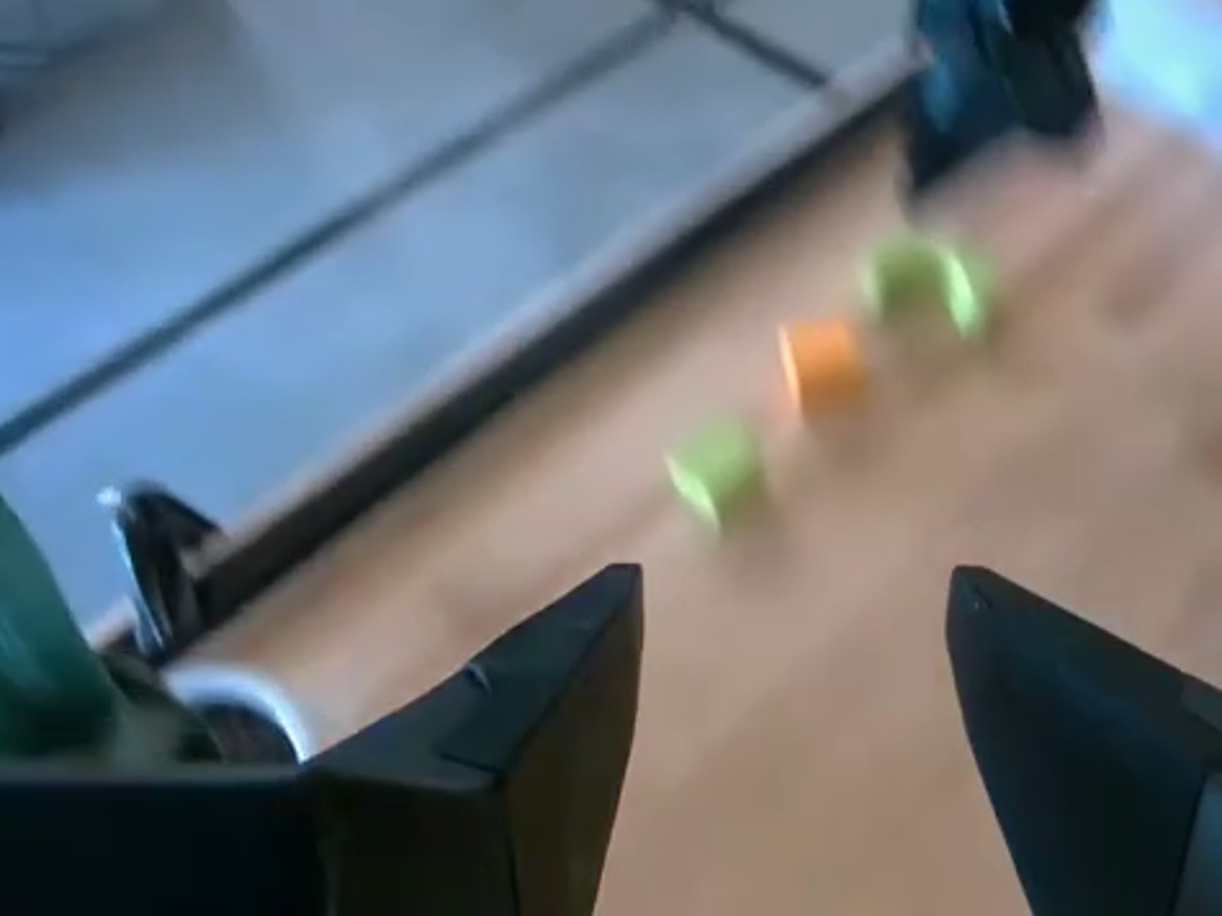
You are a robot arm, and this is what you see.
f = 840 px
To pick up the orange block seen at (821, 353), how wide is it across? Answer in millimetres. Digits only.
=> 35
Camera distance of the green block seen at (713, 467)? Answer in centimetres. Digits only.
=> 35
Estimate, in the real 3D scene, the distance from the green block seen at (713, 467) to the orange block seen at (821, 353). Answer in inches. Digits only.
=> 3
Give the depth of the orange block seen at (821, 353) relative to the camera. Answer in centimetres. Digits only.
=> 37
